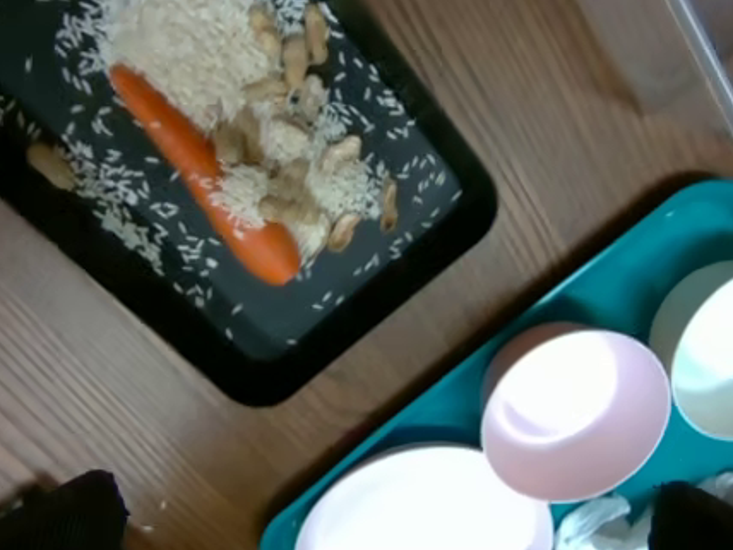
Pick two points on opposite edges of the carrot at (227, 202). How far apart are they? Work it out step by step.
True span ≈ 13.5 cm
Opposite edges: (115, 67), (291, 279)
Span in the image = √((291 - 115)² + (279 - 67)²) = 276 px
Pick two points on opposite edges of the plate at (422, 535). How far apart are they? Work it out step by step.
True span ≈ 18.1 cm
Opposite edges: (302, 527), (552, 527)
Span in the image = 552 - 302 = 250 px
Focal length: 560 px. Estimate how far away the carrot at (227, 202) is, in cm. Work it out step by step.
Distance from the camera = focal length · true span / span in the image = 560 · 13.5 / 276 = 27.4 cm
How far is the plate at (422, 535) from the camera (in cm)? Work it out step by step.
Distance from the camera = focal length · true span / span in the image = 560 · 18.1 / 250 = 40.5 cm
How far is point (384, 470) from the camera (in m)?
0.381
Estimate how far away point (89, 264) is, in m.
0.309
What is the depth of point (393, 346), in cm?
35.8
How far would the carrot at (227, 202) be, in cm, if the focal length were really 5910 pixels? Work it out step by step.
Distance from the camera = focal length · true span / span in the image = 5910 · 13.5 / 276 = 289.1 cm
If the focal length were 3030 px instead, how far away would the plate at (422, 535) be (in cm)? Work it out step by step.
Distance from the camera = focal length · true span / span in the image = 3030 · 18.1 / 250 = 219.4 cm
